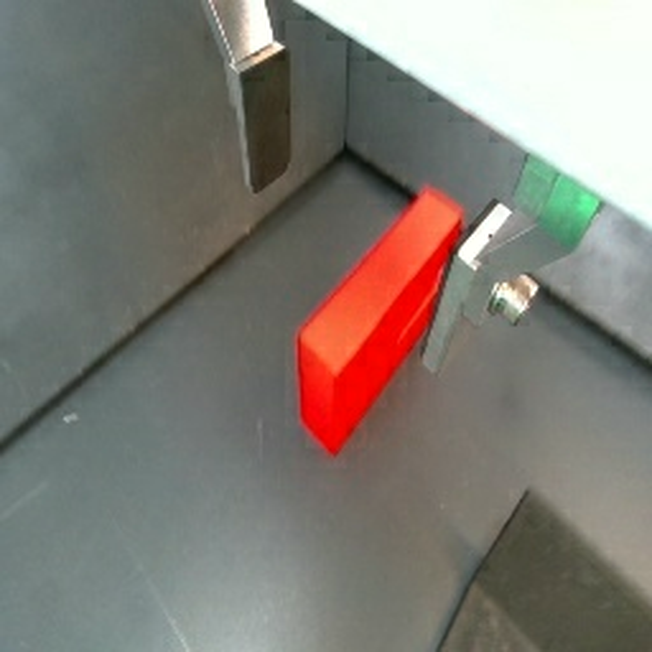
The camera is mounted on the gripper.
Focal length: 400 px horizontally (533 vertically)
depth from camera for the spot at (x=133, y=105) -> 23.6 cm.
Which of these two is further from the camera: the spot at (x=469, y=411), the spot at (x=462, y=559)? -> The spot at (x=469, y=411).
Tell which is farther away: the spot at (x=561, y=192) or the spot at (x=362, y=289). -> The spot at (x=362, y=289).
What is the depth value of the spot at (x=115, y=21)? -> 23.0 cm.
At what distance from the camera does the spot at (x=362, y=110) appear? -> 31.7 cm.
